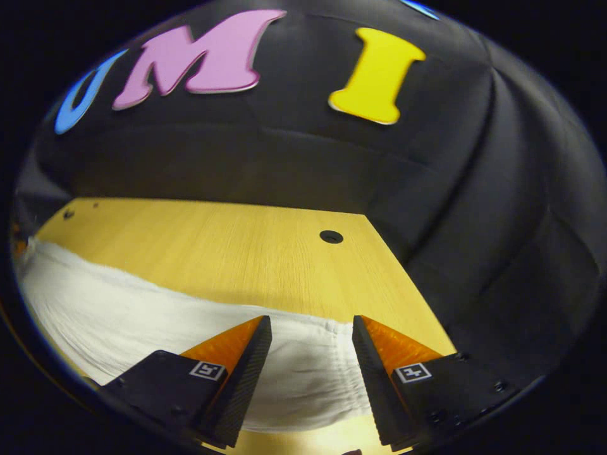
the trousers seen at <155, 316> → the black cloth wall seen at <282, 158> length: 0.421 m
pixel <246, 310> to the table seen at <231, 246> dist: 0.187 m
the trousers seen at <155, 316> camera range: 0.204 m
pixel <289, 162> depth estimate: 0.439 m
